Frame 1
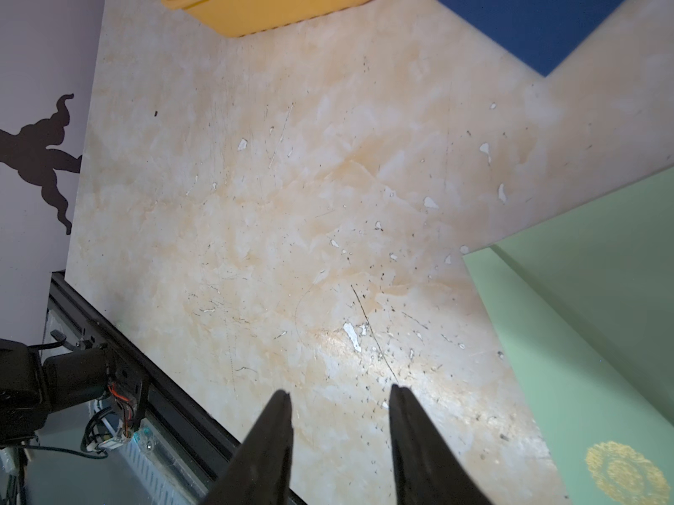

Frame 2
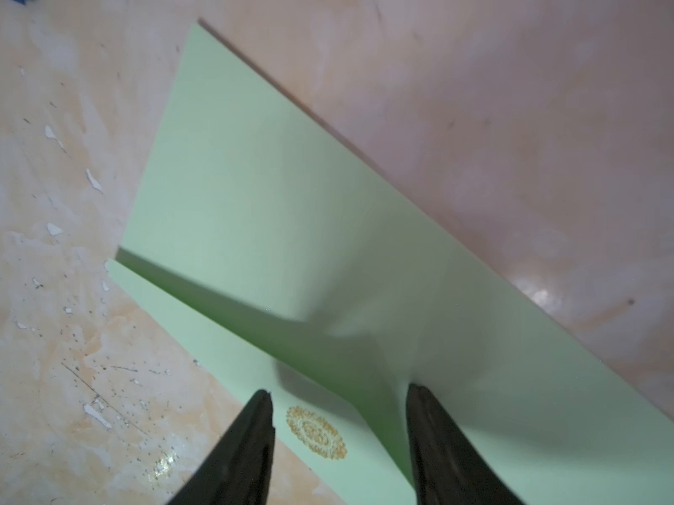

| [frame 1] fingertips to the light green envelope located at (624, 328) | 143 mm |
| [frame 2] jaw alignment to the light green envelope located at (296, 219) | 16 mm left; 50 mm up |
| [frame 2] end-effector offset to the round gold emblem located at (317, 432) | 10 mm left; 31 mm down; 10 mm forward |
